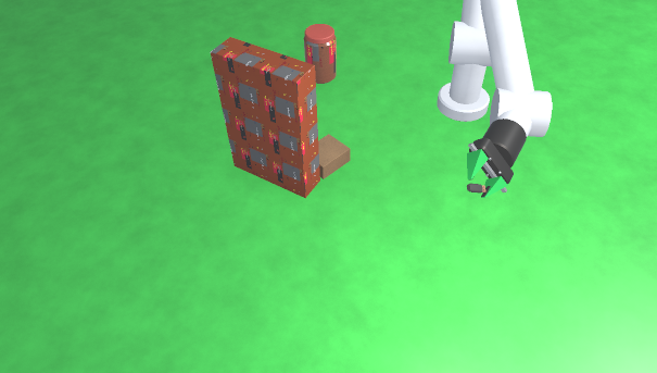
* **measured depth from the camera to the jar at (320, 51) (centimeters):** 127.1
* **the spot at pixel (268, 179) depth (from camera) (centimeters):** 111.2
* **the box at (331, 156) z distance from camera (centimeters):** 111.1
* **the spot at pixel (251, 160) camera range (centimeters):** 109.8
